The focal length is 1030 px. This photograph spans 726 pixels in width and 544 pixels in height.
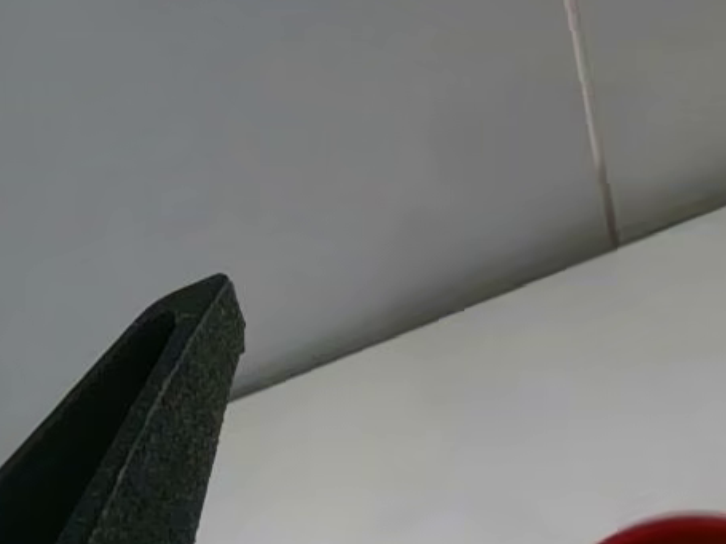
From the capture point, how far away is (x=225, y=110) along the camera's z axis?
1.057 feet

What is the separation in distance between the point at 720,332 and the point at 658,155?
7.1cm

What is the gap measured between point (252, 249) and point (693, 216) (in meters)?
0.18

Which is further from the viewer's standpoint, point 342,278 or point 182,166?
point 342,278

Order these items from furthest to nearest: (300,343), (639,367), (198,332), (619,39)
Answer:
(300,343) → (639,367) → (619,39) → (198,332)

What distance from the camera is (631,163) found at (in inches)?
14.93

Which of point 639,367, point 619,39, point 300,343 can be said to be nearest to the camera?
point 619,39

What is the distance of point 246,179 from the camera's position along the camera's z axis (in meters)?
0.34

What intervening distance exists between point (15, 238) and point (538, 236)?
0.596ft

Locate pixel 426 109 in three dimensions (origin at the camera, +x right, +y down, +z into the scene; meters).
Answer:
(0.022, -0.052, 0.338)

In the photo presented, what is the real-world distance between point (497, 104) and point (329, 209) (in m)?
0.07

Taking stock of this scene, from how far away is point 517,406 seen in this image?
14.79 inches

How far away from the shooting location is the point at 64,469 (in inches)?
3.71

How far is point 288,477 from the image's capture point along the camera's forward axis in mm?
392

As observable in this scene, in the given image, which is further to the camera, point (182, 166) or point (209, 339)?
point (182, 166)

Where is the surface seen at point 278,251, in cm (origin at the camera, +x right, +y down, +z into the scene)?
(-2.7, -0.7, 37.2)

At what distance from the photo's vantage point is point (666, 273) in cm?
38.7

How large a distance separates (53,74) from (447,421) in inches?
6.94

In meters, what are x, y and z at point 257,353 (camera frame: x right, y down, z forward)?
(-0.039, 0.032, 0.412)

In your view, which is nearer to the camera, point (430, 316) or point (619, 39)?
point (619, 39)

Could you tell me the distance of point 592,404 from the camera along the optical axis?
1.202 ft

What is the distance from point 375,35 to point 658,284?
5.89 inches

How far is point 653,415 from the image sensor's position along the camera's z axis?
1.167 ft
